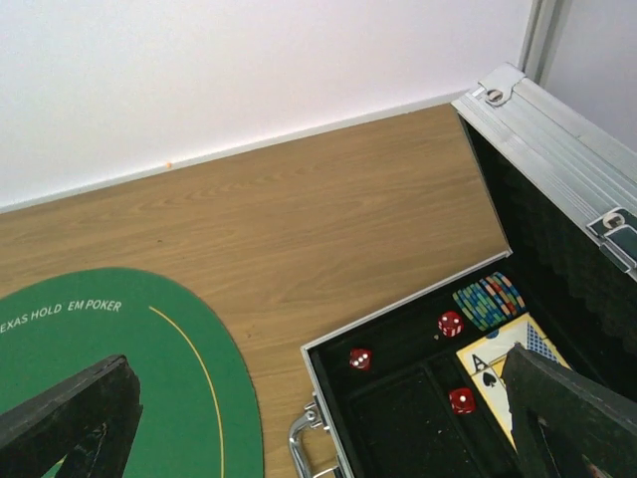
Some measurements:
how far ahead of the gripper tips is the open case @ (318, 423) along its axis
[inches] Approx. 5.4 in.
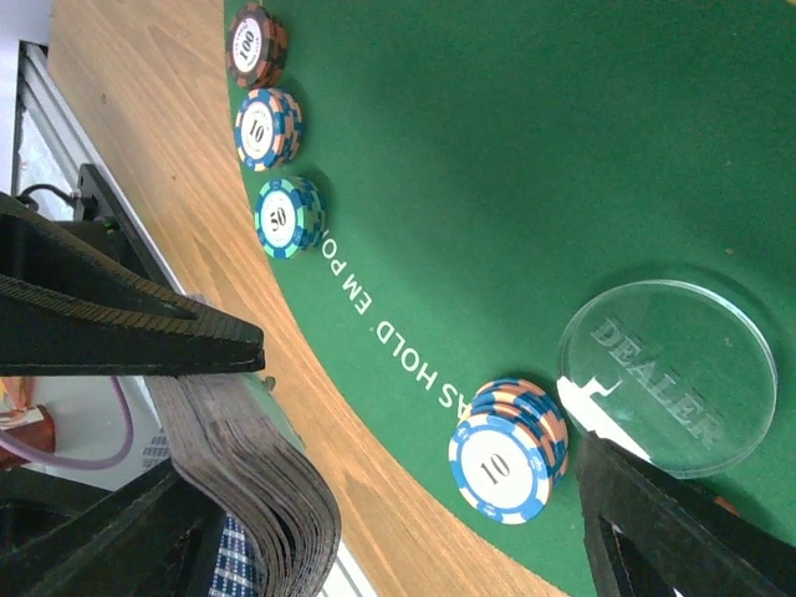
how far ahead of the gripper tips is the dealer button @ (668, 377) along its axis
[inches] Approx. 2.0 in.
